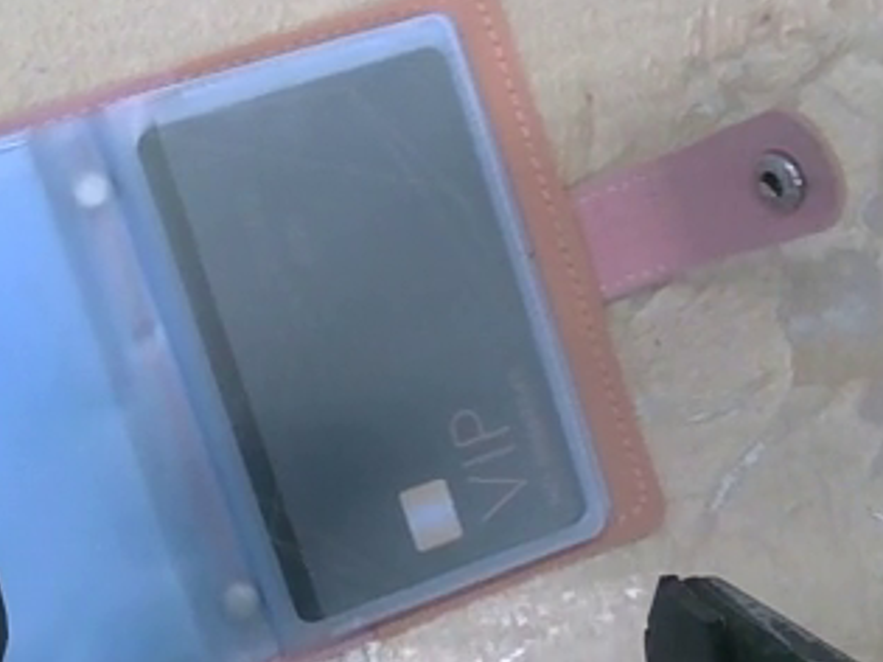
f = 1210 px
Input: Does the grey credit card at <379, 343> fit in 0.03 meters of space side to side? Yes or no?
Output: no
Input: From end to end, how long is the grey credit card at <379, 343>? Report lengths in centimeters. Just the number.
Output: 8.7
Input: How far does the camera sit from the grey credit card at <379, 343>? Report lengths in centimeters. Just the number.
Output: 20.4
